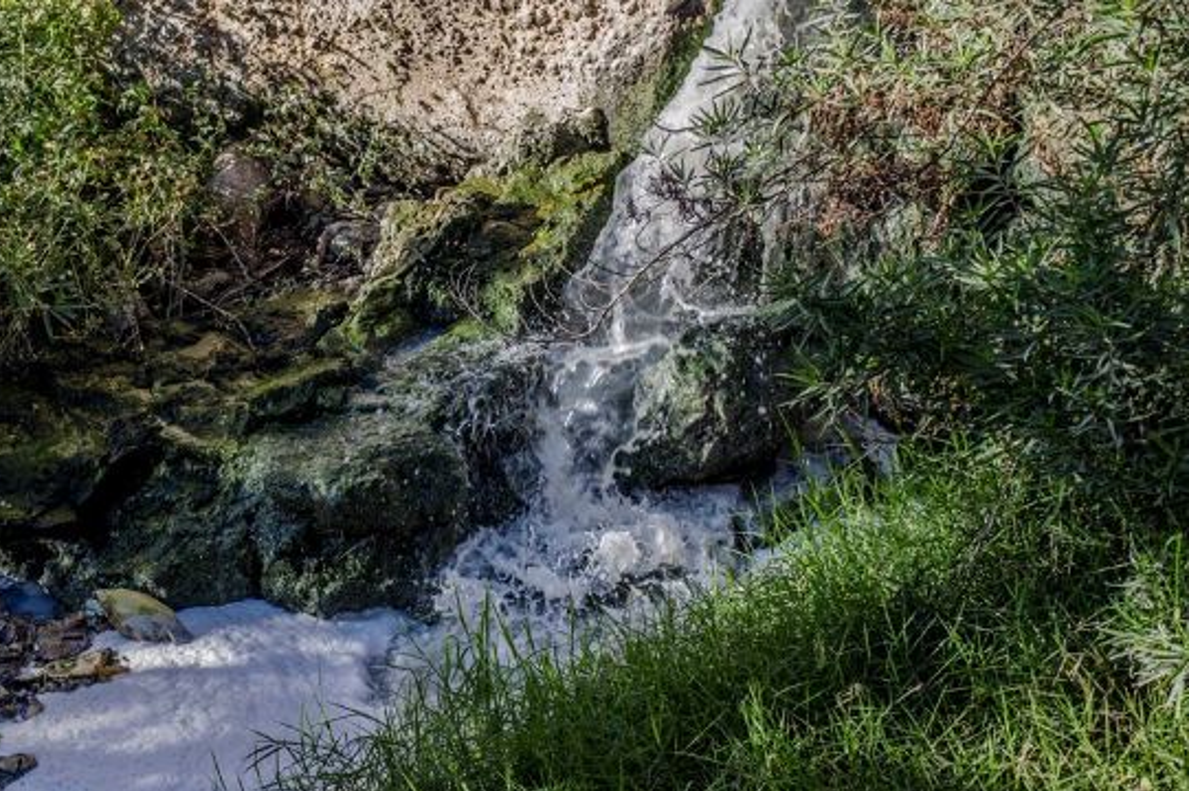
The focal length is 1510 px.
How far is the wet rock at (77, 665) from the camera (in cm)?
440.6
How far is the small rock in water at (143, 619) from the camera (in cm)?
460.5
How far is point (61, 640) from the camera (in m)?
4.543
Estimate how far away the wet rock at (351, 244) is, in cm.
622.7
